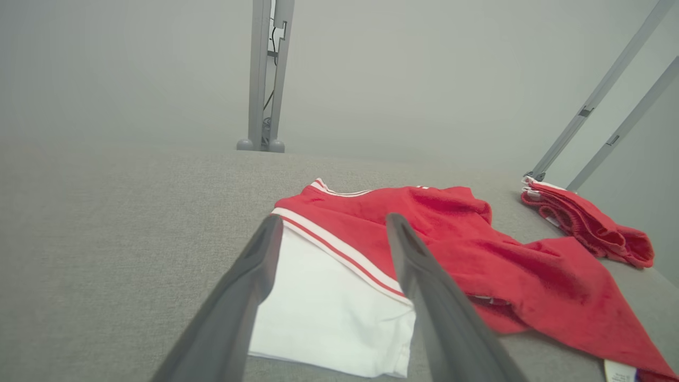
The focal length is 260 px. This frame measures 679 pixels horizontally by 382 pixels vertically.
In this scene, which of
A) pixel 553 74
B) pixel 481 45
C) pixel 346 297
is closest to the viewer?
pixel 346 297

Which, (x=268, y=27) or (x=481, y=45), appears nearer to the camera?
(x=268, y=27)

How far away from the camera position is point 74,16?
0.418 m

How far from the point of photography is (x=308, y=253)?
223 millimetres

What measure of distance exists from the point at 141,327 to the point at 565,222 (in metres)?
0.493

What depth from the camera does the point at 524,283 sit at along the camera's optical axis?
199mm

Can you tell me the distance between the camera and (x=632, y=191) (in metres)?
0.740

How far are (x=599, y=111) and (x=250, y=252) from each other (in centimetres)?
121.4

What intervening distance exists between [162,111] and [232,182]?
39.4 centimetres

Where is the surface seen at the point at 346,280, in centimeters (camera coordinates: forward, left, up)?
(21.0, -0.7, -7.7)

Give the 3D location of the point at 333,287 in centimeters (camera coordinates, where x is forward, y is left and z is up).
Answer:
(20.2, 0.3, -8.0)

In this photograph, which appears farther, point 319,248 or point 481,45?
point 481,45

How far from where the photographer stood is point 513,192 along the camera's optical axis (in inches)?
17.87

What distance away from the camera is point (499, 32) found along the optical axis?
0.636 m

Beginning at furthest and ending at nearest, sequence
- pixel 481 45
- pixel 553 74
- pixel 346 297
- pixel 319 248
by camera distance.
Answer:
pixel 553 74, pixel 481 45, pixel 319 248, pixel 346 297

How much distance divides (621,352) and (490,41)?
26.82 inches

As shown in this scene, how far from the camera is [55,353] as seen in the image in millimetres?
133

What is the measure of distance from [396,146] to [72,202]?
0.693m

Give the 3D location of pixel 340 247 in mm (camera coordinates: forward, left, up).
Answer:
(230, -3, -55)

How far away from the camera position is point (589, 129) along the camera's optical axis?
0.874 metres

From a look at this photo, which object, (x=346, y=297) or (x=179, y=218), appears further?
(x=179, y=218)

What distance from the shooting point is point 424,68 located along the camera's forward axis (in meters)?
0.647

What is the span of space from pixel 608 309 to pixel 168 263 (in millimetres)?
354
